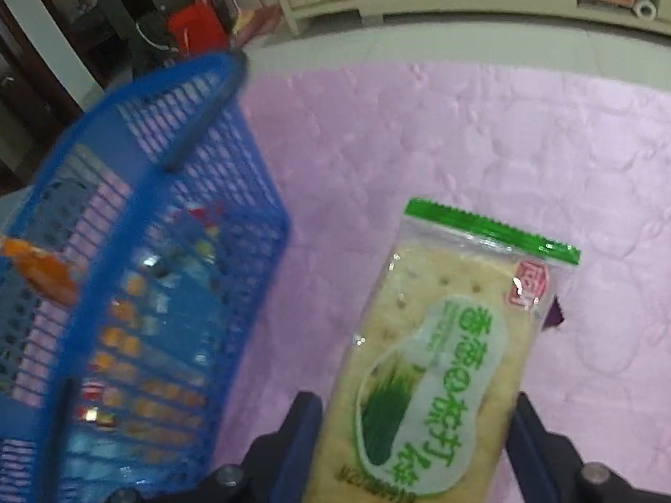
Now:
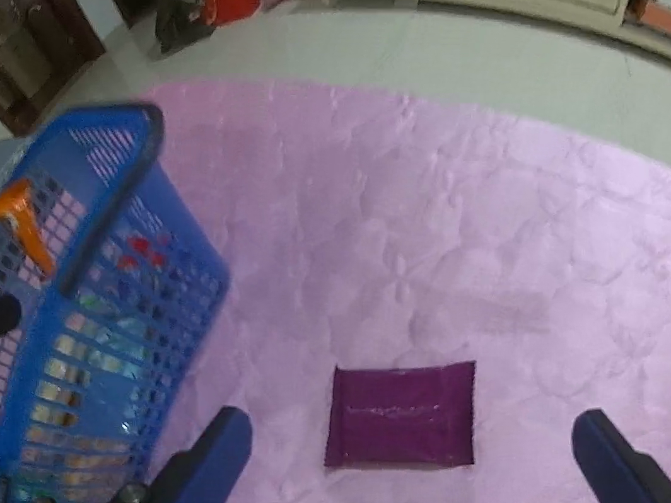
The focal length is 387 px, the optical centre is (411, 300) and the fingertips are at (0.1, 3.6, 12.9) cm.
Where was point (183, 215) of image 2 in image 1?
[245, 160]
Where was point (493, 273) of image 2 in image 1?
[532, 175]
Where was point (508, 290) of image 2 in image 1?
[548, 185]
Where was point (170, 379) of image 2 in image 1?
[242, 320]
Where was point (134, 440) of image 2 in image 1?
[209, 378]
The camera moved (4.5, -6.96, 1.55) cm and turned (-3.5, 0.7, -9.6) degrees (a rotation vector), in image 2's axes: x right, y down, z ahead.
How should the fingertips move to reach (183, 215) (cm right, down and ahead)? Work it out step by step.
Match in image 1: (245, 160)
Lens distortion: too large to triangulate
Depth ≈ 17.6 cm
Right of the camera ≈ -12.1 cm
Down from the camera ≈ -4.5 cm
Offset = (right, down, depth) - fingertips = (-12.1, -4.5, 17.6) - (0.1, 3.6, 12.9) = (-12.2, -8.1, 4.7) cm
Would the fingertips close on that exact spot? no
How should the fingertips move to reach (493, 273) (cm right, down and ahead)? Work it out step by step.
Match in image 1: (532, 175)
Lens distortion: too large to triangulate
Depth ≈ 22.4 cm
Right of the camera ≈ 4.9 cm
Down from the camera ≈ -1.6 cm
Offset = (right, down, depth) - fingertips = (4.9, -1.6, 22.4) - (0.1, 3.6, 12.9) = (4.8, -5.2, 9.5) cm
Would the fingertips close on that exact spot? no
